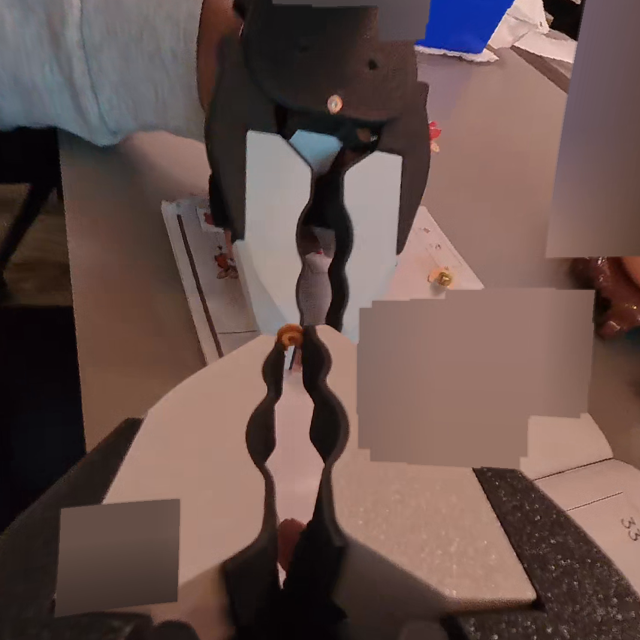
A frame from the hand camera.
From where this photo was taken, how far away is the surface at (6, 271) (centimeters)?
About 111.1 cm from the camera.
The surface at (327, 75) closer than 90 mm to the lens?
no
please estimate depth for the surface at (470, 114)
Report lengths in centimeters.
Maybe 50.0 cm.
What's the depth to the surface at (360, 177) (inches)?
Its depth is about 8.1 in.
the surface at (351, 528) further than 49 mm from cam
yes
